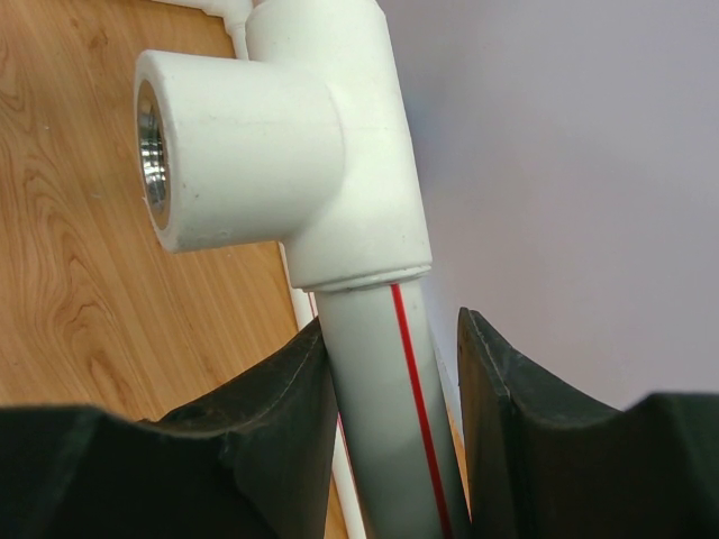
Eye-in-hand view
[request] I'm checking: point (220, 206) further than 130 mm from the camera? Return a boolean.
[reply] false
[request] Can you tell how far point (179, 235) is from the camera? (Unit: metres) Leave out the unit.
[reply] 0.09
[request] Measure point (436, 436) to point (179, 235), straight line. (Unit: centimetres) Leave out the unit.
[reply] 7
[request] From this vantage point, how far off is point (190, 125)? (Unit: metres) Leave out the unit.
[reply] 0.08
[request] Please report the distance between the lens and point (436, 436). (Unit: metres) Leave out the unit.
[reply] 0.10
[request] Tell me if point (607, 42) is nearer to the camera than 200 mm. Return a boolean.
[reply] false
